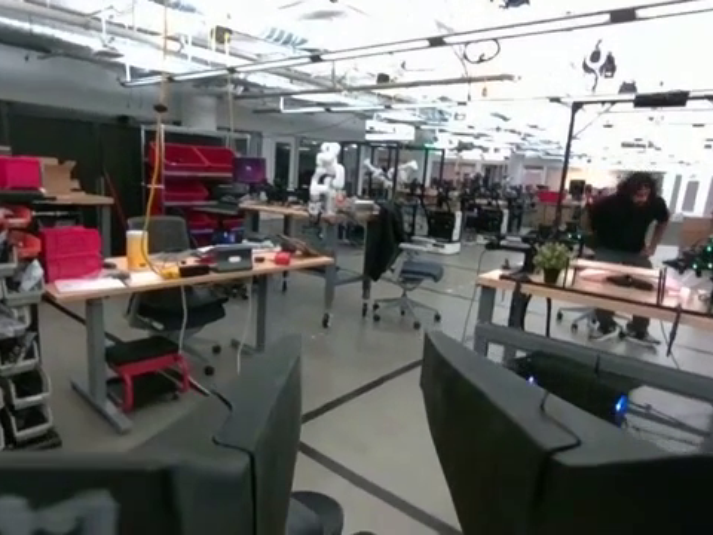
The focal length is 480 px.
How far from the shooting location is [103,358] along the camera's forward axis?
245.1 cm

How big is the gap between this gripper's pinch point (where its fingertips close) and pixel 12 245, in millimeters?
2173

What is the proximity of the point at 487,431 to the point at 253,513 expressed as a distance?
0.120 feet

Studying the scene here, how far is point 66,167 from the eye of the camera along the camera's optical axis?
13.934 feet

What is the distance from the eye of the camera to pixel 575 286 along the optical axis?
104.10 inches

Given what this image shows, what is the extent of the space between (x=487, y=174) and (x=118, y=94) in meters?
4.11

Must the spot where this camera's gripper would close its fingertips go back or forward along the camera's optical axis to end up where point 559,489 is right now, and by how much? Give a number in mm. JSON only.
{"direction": "back", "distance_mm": 52}

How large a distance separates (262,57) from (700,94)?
4060mm

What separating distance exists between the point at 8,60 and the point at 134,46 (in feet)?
3.77

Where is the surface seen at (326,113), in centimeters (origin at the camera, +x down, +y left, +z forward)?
(-178.7, 36.4, 559.0)

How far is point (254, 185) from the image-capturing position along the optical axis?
5.00 metres

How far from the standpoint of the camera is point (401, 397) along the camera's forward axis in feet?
10.09

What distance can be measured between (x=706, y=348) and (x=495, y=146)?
3.51 meters

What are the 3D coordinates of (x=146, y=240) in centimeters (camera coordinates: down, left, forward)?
(-15.0, 115.1, 253.6)

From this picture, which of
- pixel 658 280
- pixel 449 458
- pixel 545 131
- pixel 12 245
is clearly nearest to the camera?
pixel 449 458

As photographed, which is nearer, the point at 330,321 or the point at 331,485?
the point at 331,485

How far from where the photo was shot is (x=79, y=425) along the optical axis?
7.450 feet

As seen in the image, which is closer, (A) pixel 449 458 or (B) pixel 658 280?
(A) pixel 449 458

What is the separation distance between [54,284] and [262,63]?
3820 millimetres

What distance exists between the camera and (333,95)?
18.110 feet

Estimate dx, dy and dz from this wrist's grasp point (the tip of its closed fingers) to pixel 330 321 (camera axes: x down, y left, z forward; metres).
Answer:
(0.470, 0.244, 4.227)

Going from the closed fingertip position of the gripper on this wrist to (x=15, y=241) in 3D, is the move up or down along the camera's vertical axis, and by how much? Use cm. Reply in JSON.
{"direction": "up", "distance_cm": 12.5}

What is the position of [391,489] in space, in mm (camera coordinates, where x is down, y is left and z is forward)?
(1008, -154, 2191)

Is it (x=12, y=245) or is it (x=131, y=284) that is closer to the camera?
(x=12, y=245)

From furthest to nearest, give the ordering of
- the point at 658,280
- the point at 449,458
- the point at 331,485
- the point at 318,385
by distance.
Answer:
the point at 318,385 > the point at 658,280 > the point at 331,485 > the point at 449,458

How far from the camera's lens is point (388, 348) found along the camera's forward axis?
387.0 centimetres

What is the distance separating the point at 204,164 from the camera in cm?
516.0
